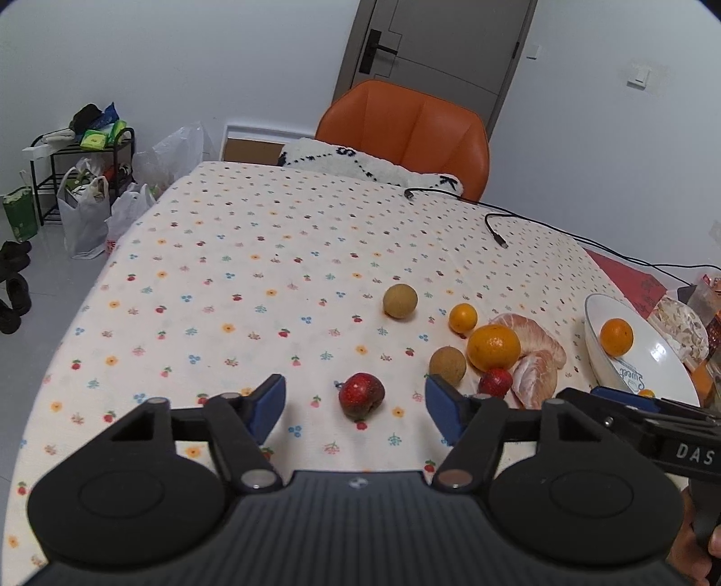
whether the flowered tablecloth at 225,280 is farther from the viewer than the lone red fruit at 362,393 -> Yes.
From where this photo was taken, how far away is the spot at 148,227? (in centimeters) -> It's 26.9 centimeters away.
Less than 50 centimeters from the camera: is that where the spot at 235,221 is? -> Yes.
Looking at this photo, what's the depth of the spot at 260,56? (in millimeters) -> Approximately 1204 millimeters.
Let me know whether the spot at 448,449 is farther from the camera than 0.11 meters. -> Yes.
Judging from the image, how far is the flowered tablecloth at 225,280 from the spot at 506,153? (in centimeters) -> Somewhere around 168.7 centimeters.
